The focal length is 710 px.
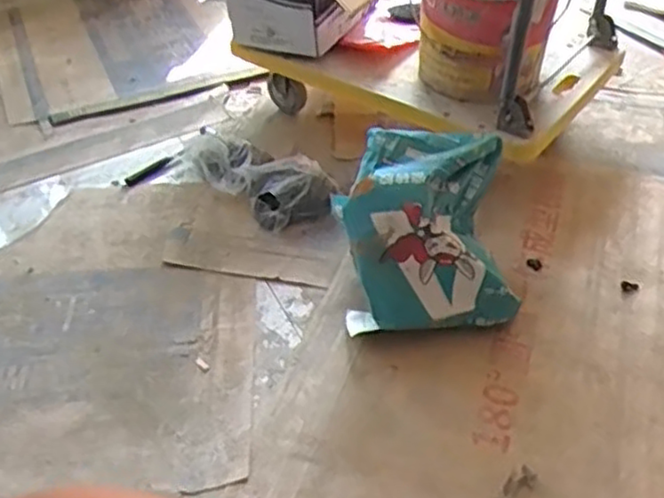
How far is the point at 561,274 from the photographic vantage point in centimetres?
141.6

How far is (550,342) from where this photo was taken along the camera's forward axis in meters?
1.286

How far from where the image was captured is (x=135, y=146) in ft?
5.869

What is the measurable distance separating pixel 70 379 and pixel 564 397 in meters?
0.847

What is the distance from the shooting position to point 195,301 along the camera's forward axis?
4.555ft

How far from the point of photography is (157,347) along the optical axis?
1.305 m

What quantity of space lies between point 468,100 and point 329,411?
2.497 feet

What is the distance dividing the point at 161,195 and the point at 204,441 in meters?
0.689

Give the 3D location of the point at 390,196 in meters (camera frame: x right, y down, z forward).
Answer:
(0.099, -0.089, 1.200)

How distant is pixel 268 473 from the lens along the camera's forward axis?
43.63 inches

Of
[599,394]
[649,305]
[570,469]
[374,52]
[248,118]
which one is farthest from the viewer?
[248,118]

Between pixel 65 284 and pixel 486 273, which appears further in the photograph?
pixel 65 284

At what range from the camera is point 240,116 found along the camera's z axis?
1.894 metres

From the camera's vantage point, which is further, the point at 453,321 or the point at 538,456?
the point at 453,321

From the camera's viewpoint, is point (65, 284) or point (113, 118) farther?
point (113, 118)

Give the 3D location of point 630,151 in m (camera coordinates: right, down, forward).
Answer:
(0.716, -0.233, 1.717)

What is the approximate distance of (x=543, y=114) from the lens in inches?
59.50

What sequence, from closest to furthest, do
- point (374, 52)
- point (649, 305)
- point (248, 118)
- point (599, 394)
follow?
point (599, 394) → point (649, 305) → point (374, 52) → point (248, 118)

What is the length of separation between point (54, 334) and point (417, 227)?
0.711m

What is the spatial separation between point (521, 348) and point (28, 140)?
1.371 metres

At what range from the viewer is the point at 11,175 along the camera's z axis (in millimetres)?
1730

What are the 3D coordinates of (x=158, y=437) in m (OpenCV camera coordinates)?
(-0.282, 0.306, 1.153)

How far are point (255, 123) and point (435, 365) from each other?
929 mm
